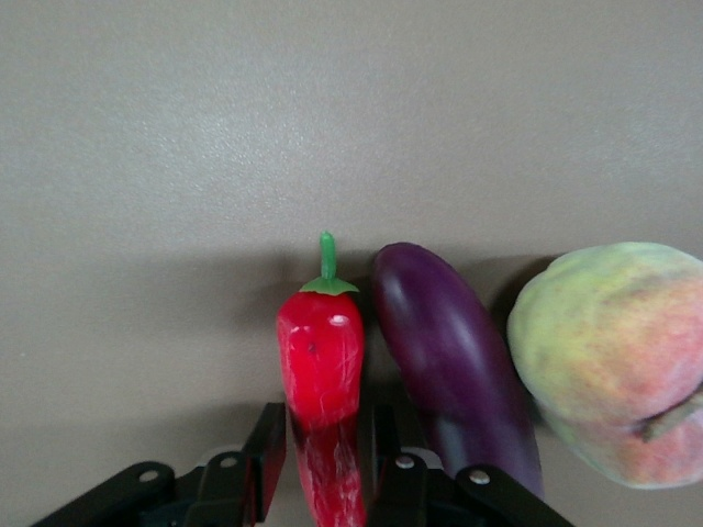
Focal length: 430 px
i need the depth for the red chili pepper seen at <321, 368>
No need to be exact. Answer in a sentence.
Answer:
The depth at the red chili pepper seen at <321, 368> is 14 centimetres.
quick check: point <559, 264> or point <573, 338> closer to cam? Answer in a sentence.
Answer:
Between point <559, 264> and point <573, 338>, the one more in the foreground is point <573, 338>.
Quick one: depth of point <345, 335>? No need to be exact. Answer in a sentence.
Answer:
The distance between the lens and point <345, 335> is 14 centimetres.
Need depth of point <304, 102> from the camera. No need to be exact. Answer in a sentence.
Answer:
From where the picture was taken, point <304, 102> is about 16 centimetres away.
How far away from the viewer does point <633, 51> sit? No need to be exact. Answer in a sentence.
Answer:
In this image, the depth of point <633, 51> is roughly 17 centimetres.
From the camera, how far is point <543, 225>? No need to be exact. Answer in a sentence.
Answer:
From where the picture was taken, point <543, 225> is about 18 centimetres away.
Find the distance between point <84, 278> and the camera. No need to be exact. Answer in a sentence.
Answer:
The z-distance from the camera to point <84, 278> is 16 centimetres.
